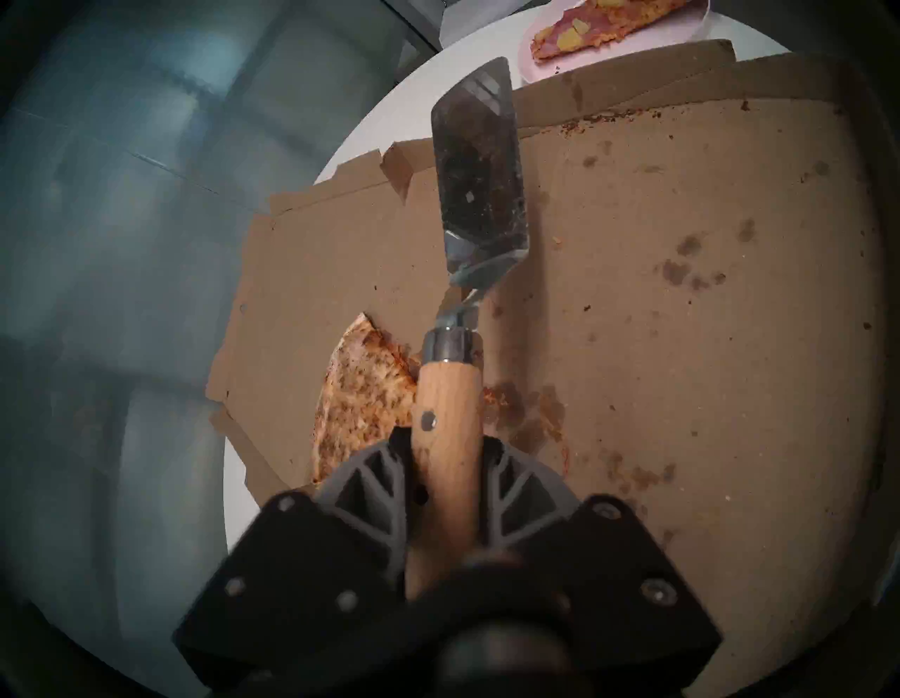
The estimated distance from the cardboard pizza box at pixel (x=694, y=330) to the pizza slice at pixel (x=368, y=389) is 0.252 m.
